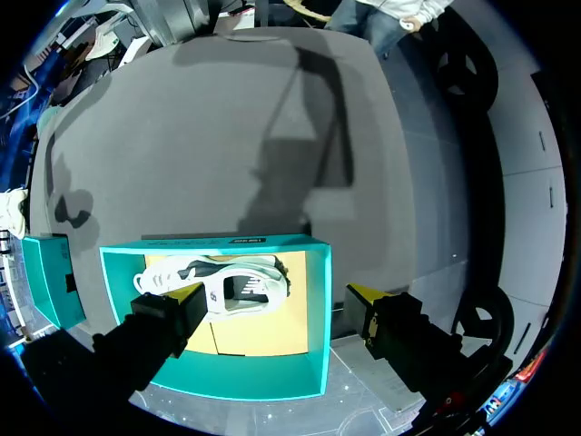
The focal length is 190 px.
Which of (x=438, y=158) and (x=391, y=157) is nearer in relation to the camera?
(x=391, y=157)

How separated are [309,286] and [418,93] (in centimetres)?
191.5

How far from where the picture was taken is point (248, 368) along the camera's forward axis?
0.31m

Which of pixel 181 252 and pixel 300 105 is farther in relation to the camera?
pixel 300 105

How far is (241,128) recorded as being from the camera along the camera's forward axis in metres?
0.37

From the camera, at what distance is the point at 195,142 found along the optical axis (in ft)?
1.18

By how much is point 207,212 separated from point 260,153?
0.16m

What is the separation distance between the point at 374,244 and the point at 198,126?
465mm

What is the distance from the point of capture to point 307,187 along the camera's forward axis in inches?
14.77

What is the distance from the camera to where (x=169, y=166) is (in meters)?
0.36

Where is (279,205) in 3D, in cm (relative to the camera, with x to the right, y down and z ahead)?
(-0.7, -2.0, 37.1)

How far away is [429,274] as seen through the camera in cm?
111.8

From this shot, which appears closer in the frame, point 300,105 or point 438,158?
point 300,105

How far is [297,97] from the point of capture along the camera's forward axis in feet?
1.23

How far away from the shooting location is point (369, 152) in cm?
38.5

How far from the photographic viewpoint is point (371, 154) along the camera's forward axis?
38.6 centimetres

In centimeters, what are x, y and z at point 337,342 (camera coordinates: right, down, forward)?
(12.6, 29.3, 36.2)

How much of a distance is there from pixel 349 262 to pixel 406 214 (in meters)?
0.19

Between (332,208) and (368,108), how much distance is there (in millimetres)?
273

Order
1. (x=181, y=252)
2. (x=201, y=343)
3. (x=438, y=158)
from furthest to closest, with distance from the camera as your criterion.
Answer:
1. (x=438, y=158)
2. (x=201, y=343)
3. (x=181, y=252)

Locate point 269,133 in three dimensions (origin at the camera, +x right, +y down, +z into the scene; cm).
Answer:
(-2.8, -17.2, 37.1)

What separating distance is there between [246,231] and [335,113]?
0.32 m

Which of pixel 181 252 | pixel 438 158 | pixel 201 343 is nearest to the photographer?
pixel 181 252
